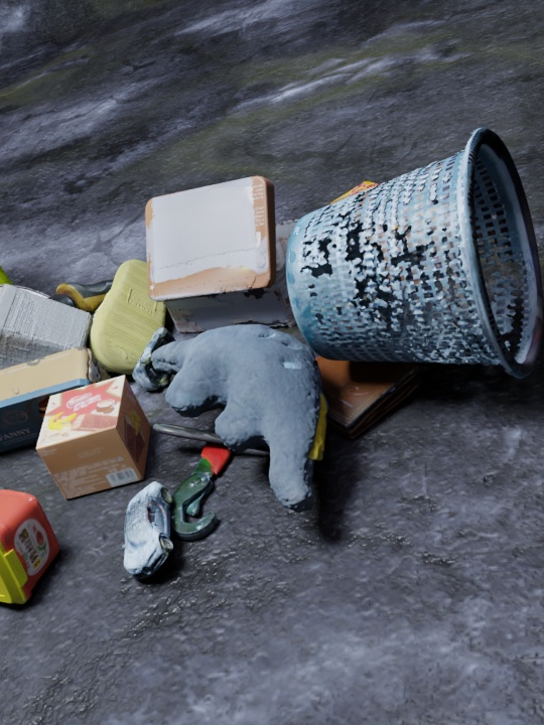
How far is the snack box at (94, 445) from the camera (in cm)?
99.6
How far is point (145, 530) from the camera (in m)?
0.856
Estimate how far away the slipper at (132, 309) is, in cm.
118.9
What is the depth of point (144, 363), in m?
1.098
